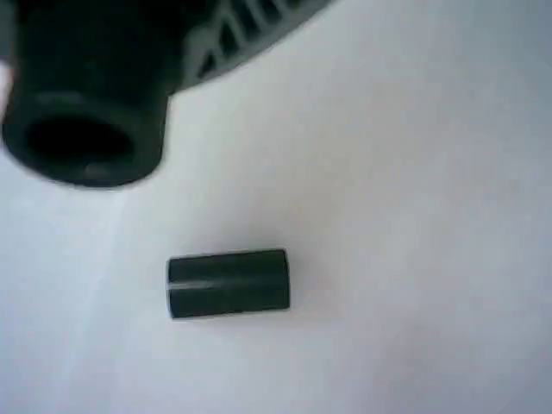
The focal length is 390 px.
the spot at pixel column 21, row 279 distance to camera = 241 millimetres.
